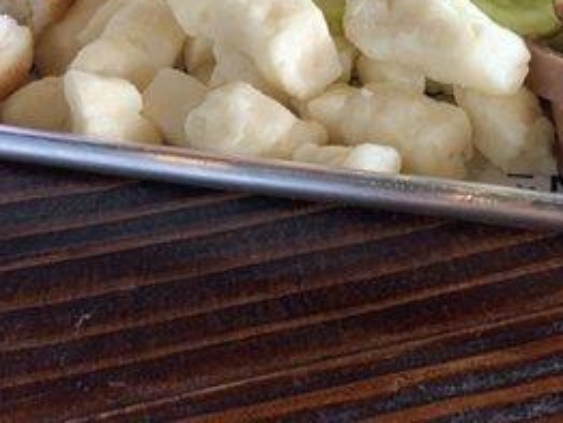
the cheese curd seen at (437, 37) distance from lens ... 44.9cm
